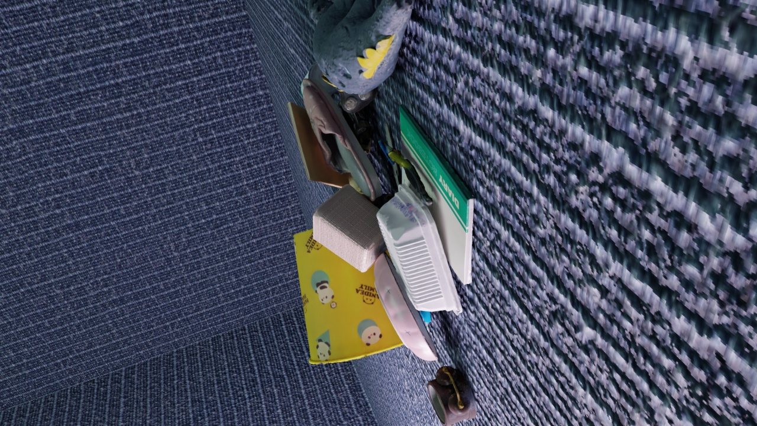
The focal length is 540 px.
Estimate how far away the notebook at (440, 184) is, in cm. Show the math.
Edge pixels: (399, 106), (471, 279)
Real size parallel to the image plane ≈ 24.6 cm
Size in the image = √((471 − 399)² + (279 − 106)²) = 187 px
Distance = focal length × real size / size in the image = 540 × 24.6 / 187 = 71.0 cm
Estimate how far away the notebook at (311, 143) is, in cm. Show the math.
Edge pixels: (287, 103), (342, 186)
Real size parallel to the image plane ≈ 19.0 cm
Size in the image = √((342 − 287)² + (186 − 103)²) = 100 px
Distance = focal length × real size / size in the image = 540 × 19.0 / 100 = 102.6 cm
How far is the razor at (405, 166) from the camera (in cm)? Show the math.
Edge pixels: (379, 140), (430, 204)
Real size parallel to the image plane ≈ 11.0 cm
Size in the image = √((430 − 379)² + (204 − 140)²) = 82 px
Distance = focal length × real size / size in the image = 540 × 11.0 / 82 = 72.4 cm
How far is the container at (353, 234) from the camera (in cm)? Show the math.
Edge pixels: (322, 204), (383, 251)
Real size parallel to the image plane ≈ 13.0 cm
Size in the image = √((383 − 322)² + (251 − 204)²) = 77 px
Distance = focal length × real size / size in the image = 540 × 13.0 / 77 = 91.2 cm
